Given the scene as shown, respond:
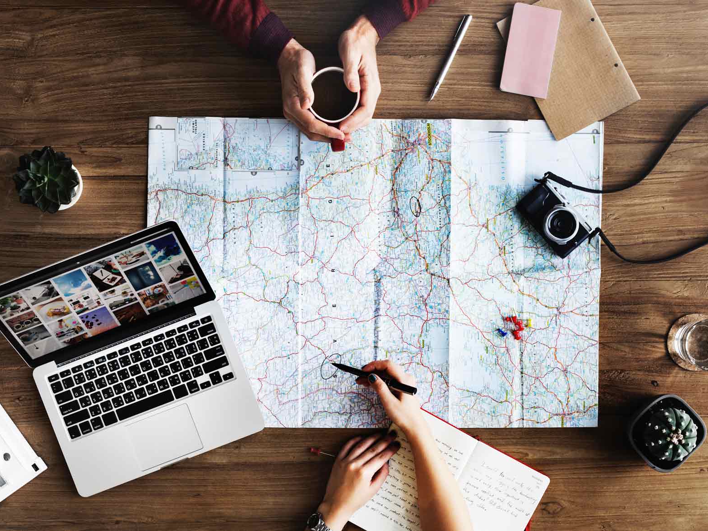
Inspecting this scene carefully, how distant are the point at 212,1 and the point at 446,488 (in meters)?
1.06

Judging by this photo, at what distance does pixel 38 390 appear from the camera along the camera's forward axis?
0.99 m

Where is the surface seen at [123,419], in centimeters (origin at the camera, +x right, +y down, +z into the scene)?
(-46, 31, 98)

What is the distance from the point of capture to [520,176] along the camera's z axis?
1070 mm

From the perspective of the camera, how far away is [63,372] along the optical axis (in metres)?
0.98

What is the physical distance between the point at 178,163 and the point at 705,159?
1127 millimetres

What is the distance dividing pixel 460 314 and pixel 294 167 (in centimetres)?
47

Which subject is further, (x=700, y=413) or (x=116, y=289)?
(x=700, y=413)

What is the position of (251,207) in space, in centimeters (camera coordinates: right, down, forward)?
(-22, -12, 105)

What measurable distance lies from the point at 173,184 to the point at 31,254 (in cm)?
33

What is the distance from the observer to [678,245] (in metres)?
1.09

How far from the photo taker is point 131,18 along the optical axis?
3.41 ft

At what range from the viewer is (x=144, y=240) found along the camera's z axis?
0.87 metres

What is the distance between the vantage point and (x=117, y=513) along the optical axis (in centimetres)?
102

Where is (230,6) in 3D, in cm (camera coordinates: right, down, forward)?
(-24, -51, 98)

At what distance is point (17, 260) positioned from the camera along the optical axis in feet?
3.36

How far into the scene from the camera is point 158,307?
3.15 feet

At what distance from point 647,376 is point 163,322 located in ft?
3.35

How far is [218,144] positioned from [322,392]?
56 centimetres
